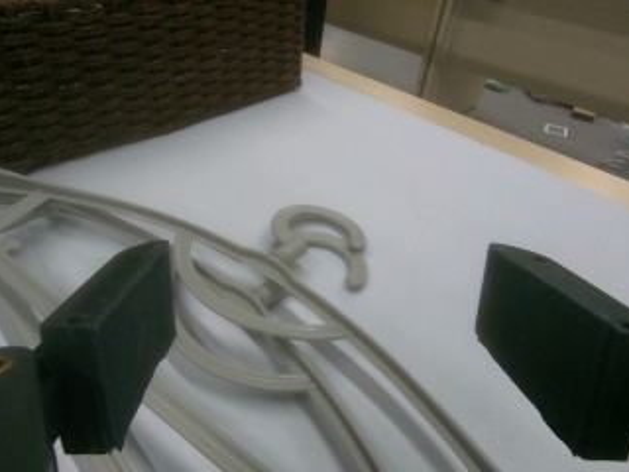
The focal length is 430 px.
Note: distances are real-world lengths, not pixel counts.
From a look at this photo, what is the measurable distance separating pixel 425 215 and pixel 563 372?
26.0cm

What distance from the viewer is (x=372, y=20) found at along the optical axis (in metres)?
1.763

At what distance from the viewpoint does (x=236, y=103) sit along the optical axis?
0.439 m

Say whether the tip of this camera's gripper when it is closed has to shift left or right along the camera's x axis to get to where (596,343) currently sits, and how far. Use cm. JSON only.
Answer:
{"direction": "right", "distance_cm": 4.5}

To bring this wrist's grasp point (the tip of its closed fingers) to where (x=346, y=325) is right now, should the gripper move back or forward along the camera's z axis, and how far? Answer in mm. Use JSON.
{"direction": "forward", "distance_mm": 113}

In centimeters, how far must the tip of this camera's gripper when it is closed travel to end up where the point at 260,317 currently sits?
11.7

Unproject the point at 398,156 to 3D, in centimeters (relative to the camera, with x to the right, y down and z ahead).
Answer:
(7.6, -7.4, 40.1)

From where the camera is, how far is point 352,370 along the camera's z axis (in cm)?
22.1

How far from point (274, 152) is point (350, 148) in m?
0.073

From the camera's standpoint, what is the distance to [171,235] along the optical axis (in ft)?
0.938

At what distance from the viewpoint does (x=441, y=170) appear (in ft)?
1.277

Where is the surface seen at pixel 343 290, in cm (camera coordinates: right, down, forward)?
(1.7, 3.3, 26.4)

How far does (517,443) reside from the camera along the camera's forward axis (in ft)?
0.664

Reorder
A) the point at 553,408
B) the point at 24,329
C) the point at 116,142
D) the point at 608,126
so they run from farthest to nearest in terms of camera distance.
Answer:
1. the point at 608,126
2. the point at 116,142
3. the point at 24,329
4. the point at 553,408

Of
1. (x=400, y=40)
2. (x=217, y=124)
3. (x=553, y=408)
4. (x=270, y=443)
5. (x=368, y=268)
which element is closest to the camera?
(x=553, y=408)

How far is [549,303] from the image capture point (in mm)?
83

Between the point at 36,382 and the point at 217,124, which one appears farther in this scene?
the point at 217,124

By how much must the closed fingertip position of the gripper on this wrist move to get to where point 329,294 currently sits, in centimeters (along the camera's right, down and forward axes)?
(0.7, 2.9, 14.8)

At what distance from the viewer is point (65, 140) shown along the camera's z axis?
0.330 metres

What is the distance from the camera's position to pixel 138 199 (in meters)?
0.313

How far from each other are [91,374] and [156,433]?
142 millimetres

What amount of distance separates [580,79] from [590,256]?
136.1 cm

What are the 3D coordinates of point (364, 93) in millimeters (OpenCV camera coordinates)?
(64, -183, 555)

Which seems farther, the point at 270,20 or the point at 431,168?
the point at 270,20

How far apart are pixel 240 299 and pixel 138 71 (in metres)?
0.228

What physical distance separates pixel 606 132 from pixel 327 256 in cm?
223.9

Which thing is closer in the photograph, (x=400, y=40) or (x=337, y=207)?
(x=337, y=207)
